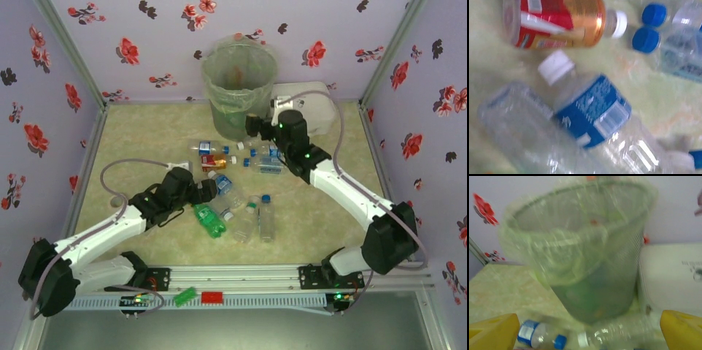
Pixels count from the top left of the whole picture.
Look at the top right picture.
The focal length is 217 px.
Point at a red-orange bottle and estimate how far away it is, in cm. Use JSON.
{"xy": [553, 14], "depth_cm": 19.1}
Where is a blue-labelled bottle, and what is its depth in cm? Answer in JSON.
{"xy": [597, 111], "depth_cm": 18.2}
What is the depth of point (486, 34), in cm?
22.1
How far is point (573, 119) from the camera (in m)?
0.185
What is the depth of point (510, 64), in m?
0.224
